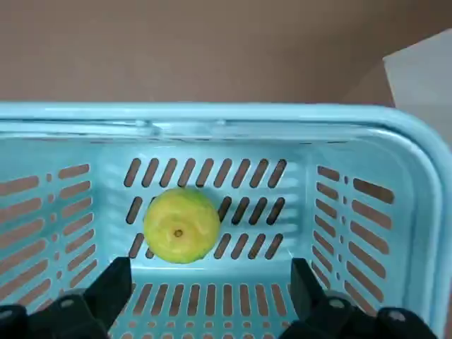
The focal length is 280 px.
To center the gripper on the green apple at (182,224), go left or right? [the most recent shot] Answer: left
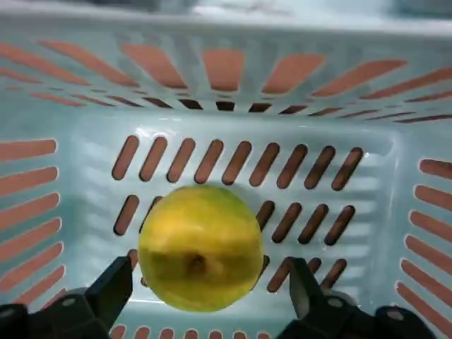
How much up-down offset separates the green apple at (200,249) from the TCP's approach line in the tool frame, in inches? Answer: 0.3 up
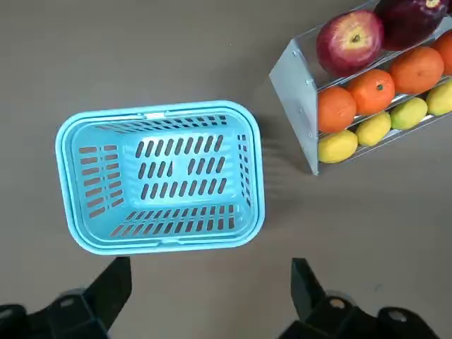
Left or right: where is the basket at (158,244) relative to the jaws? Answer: left
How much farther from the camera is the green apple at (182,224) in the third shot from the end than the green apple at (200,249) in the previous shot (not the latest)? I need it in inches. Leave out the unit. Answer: 4.6
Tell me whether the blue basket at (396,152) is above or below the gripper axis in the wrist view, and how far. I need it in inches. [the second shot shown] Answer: 2.3 up
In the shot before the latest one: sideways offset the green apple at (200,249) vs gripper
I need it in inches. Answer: 0.3 left
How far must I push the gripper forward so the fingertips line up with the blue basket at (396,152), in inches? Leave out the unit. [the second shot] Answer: 2.5
